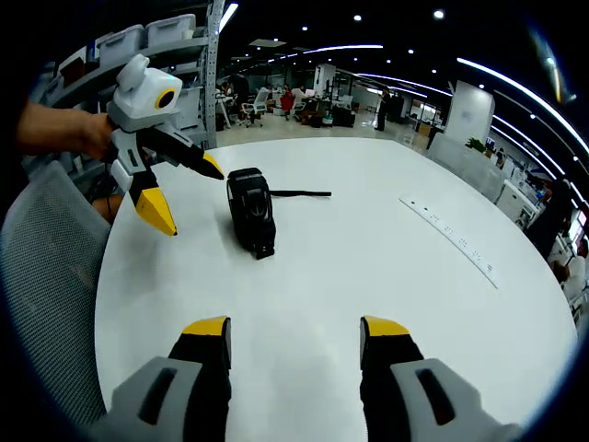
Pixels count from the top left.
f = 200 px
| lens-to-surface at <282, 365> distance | 14.0 centimeters |
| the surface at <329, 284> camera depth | 21.3 centimeters |
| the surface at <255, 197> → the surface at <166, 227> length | 10.1 centimeters |
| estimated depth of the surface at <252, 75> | 448.8 centimeters |
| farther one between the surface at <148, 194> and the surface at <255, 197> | the surface at <255, 197> |
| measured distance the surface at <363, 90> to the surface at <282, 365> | 622.8 centimeters |
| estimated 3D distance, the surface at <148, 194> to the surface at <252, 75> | 644.0 centimeters |
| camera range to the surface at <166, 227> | 14.5 centimeters |
